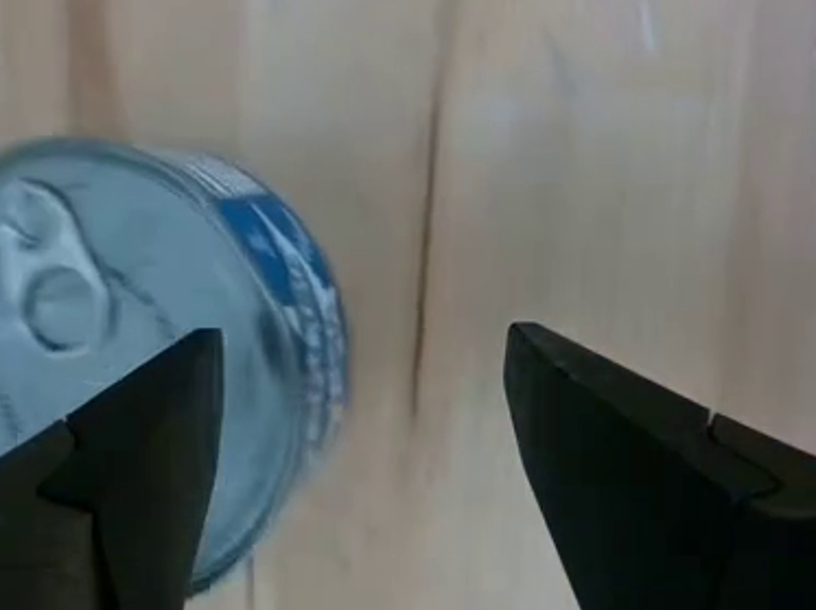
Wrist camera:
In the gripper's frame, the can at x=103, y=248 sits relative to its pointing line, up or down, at 0.013 m up.
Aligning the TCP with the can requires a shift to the left.
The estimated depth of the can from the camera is 0.120 m.
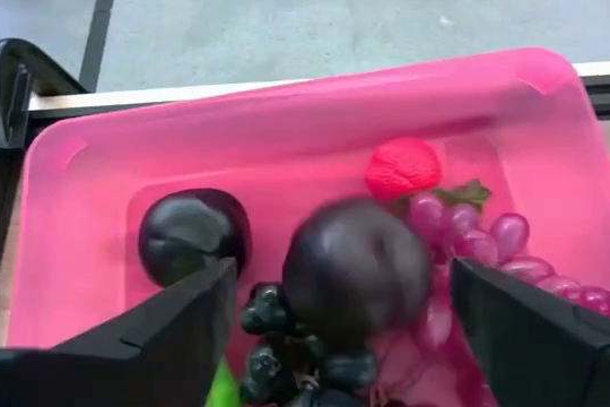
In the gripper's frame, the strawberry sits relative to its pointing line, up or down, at 0.009 m up.
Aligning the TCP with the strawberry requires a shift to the right.
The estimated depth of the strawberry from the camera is 0.183 m.
